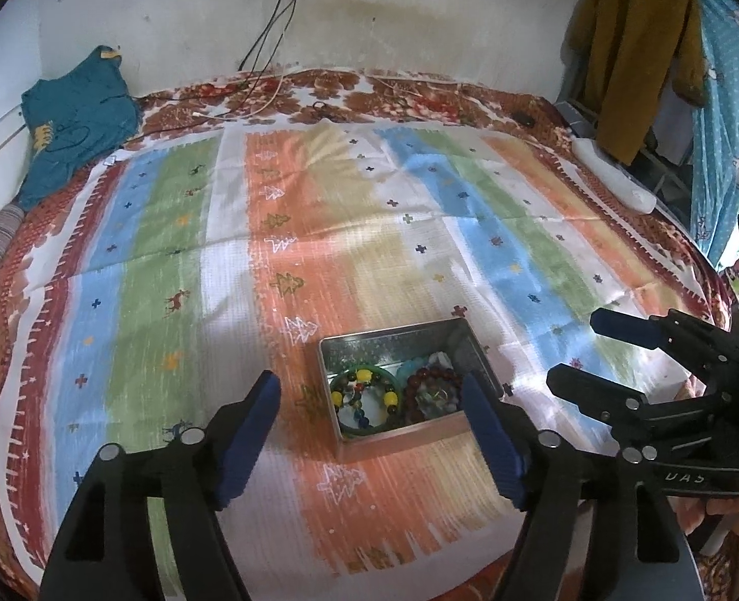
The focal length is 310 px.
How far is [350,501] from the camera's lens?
0.718 feet

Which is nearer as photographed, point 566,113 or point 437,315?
point 437,315

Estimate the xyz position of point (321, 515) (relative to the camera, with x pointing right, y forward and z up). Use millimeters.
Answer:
(-38, 206, -172)

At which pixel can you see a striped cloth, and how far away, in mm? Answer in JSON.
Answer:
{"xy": [284, 226], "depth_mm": 431}

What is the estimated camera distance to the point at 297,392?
0.922ft

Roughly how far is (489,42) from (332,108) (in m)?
0.730

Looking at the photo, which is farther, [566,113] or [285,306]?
[566,113]

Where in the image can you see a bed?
(19, 349)

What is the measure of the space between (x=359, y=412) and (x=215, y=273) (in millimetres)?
234

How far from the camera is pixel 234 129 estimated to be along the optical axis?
611 millimetres

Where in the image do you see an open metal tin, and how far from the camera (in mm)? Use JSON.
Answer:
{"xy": [360, 351], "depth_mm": 282}

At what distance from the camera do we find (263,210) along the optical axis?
17.56 inches

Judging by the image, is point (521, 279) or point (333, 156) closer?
point (521, 279)

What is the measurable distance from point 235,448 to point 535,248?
541 mm

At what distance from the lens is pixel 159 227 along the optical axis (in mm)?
389

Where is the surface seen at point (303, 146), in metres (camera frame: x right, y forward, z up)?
(-0.136, 0.584, 0.318)

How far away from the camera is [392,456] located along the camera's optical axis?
25.3 centimetres

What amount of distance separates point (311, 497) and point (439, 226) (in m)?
0.395

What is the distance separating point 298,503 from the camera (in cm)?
21.1

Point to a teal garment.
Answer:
(77, 119)

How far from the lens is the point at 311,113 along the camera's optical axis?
0.717m
